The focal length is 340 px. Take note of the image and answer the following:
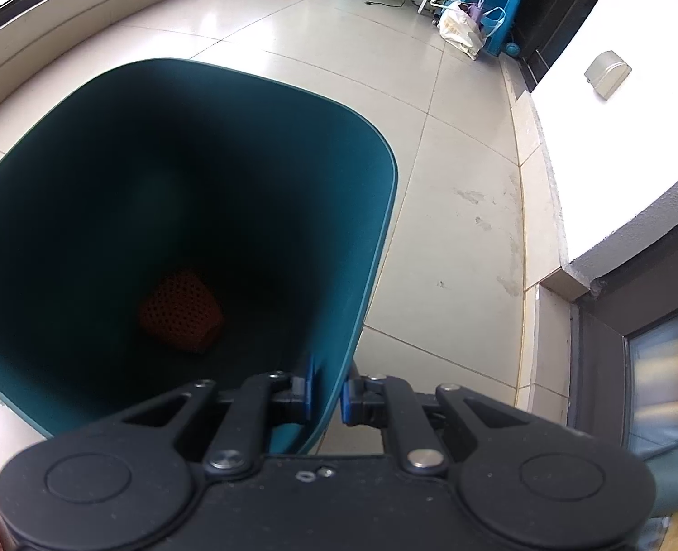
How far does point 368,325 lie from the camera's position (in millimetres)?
435

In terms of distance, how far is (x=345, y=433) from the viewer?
36.1 cm

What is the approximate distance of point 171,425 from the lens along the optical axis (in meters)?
0.063

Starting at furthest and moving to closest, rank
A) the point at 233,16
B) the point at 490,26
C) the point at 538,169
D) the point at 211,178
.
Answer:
the point at 490,26 > the point at 233,16 > the point at 538,169 > the point at 211,178

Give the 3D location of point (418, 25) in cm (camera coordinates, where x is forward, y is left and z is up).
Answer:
(113.3, -34.8, 107.8)

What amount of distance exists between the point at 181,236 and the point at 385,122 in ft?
1.733

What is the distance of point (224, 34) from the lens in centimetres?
71.2

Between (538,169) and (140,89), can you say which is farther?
(538,169)

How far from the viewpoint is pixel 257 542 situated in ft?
0.116

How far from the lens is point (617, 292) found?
1.344 ft

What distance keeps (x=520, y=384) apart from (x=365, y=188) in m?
0.431

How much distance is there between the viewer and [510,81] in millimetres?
1009

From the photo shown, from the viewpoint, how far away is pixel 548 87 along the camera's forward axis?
71.6 cm

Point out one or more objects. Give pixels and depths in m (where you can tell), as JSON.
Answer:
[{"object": "orange-red net", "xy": [181, 312]}, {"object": "white wall", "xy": [607, 155], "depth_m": 0.431}, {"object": "white bag", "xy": [460, 31], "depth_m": 1.026}, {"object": "teal bin", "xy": [371, 264]}]

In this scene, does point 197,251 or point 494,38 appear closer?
point 197,251

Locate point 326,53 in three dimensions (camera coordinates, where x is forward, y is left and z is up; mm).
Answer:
(761, 29, 594)

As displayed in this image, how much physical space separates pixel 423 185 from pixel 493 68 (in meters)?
1.021

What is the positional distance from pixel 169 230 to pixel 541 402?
1.714 feet
